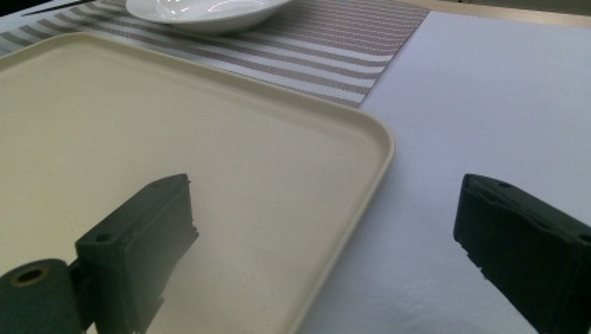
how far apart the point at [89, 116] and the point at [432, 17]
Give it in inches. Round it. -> 13 in
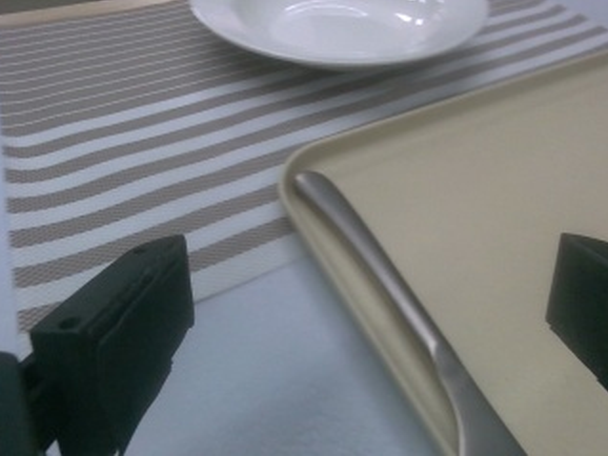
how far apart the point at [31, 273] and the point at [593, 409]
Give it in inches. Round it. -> 9 in
